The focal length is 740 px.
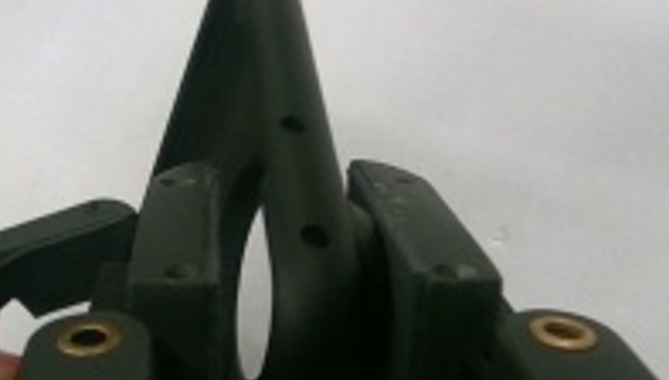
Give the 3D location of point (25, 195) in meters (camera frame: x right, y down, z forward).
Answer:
(-0.146, 0.002, 0.333)

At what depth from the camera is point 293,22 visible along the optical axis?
0.125 metres

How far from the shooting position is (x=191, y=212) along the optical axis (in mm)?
90

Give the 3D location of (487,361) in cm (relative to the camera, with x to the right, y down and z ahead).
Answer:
(1.5, 1.8, 7.7)

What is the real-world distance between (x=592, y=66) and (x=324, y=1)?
0.103 meters

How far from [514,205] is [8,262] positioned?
5.20 inches

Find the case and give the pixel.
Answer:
(249, 72)

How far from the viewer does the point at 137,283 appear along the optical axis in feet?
0.245

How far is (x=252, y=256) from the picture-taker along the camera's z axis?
0.807 ft

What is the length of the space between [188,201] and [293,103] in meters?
0.022

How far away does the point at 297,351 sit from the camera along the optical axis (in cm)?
8.3

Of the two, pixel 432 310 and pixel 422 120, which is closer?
pixel 432 310

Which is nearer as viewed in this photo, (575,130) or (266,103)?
(266,103)

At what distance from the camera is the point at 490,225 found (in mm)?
210

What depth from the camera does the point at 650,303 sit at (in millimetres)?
183

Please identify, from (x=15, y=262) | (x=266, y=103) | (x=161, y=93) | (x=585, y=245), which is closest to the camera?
(x=266, y=103)

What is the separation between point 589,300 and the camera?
0.190m

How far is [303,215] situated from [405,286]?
0.017 meters
